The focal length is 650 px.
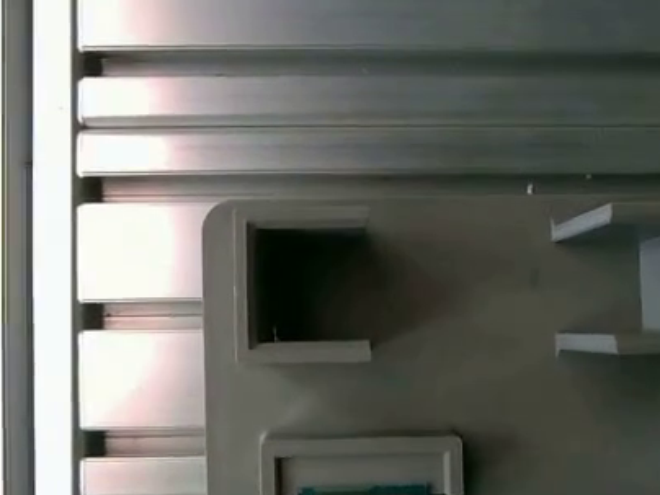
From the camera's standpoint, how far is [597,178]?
211mm

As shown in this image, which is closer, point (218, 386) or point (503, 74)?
point (218, 386)

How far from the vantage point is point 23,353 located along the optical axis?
201 millimetres

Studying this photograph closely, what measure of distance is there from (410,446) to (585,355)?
6.2 cm

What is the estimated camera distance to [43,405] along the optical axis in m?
0.198

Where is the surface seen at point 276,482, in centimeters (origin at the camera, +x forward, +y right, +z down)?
(17.8, -1.5, 6.7)

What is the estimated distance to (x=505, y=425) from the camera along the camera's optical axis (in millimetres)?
193

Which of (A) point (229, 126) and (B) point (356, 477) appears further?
(A) point (229, 126)

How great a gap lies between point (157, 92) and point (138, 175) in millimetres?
27

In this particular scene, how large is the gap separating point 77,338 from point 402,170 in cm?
11.6

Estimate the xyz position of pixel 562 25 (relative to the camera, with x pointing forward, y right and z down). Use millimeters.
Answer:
(214, 75, -71)

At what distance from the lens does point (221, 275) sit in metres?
0.196

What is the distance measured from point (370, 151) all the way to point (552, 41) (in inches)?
2.73

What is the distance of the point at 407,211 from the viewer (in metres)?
0.199

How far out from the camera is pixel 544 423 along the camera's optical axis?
0.193 m

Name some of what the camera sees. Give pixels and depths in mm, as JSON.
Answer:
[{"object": "grey holder plate", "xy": [544, 446], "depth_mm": 193}, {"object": "empty square pocket", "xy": [303, 289], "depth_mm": 194}]

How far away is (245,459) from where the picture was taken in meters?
0.189
